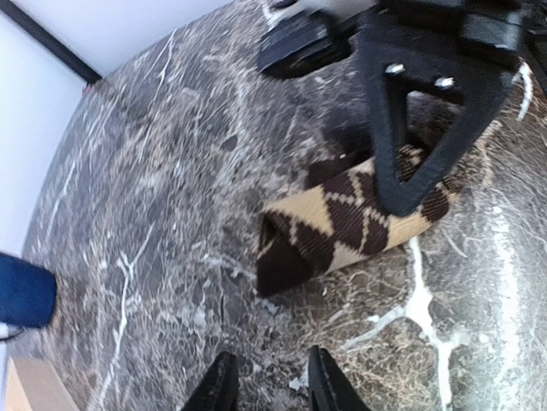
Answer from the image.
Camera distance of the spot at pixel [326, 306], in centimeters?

I'd say 14.7 cm.

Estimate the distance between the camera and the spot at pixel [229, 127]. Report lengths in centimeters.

Close to 24.0 cm.

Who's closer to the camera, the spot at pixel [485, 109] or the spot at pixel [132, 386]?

It looks like the spot at pixel [485, 109] is nearer.

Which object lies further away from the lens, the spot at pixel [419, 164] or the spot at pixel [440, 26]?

The farther one is the spot at pixel [419, 164].

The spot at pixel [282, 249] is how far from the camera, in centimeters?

It's roughly 12.9 cm from the lens.

